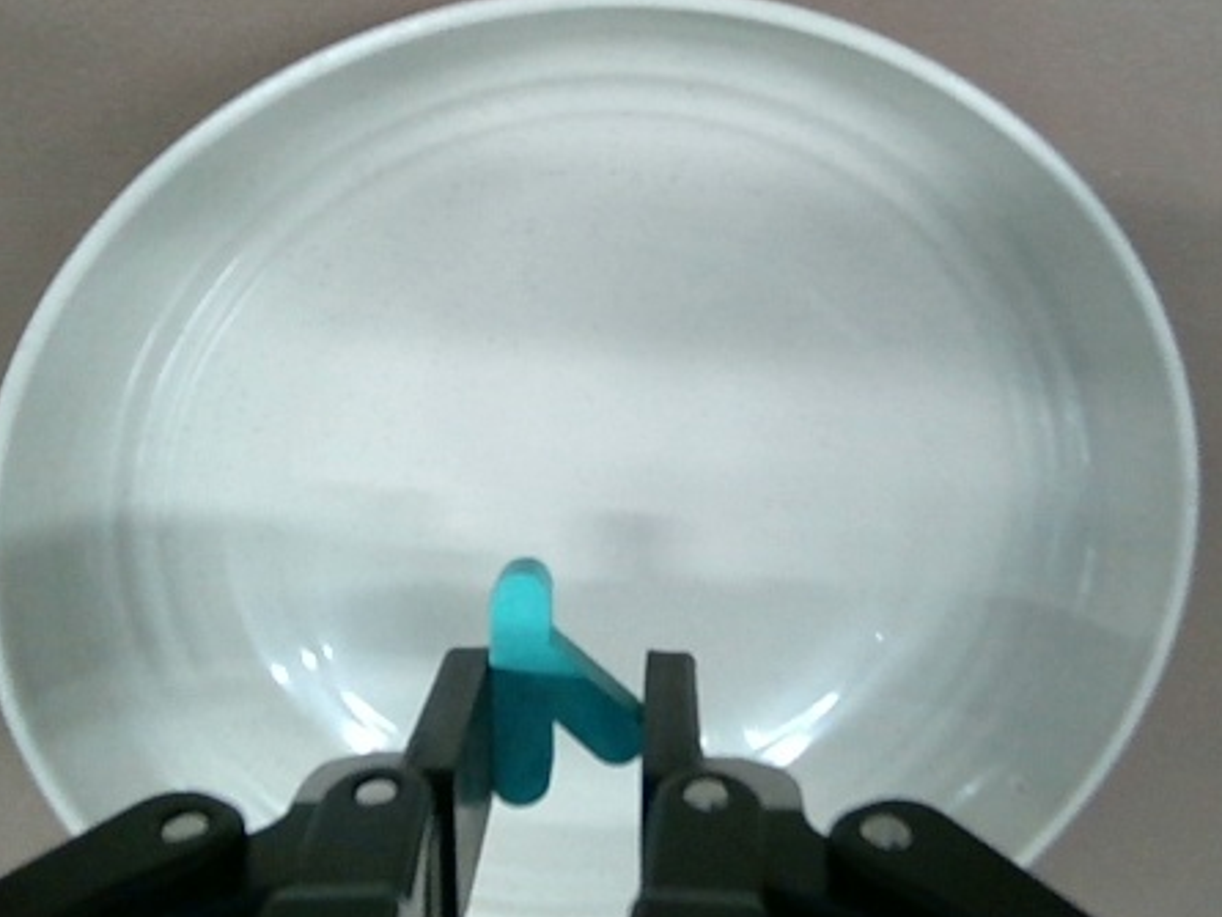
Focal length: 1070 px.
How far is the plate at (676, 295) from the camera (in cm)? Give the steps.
Actual size ~ 19.1 cm
Edges: (2, 394), (1193, 436)
Size in pixels = sqrt((1193 - 2)**2 + (436 - 394)**2) = 1192 px
Distance from the camera = focal length * actual size / size in pixels = 1070 * 19.1 / 1192 = 17.1 cm
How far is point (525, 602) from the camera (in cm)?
15.1
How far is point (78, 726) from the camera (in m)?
0.182
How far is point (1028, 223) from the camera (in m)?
0.174
